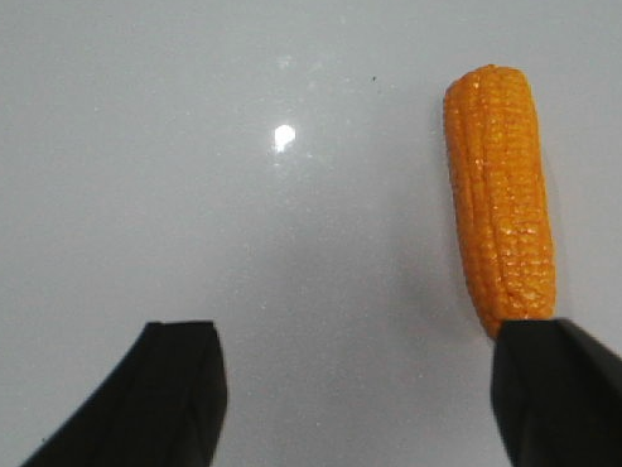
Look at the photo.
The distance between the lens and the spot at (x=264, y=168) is 33.8 cm.
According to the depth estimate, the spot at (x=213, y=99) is 35.9 cm from the camera.
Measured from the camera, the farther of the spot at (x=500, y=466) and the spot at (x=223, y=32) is the spot at (x=223, y=32).
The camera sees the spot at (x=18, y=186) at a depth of 35.9 cm.
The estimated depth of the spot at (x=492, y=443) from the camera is 27.1 cm.
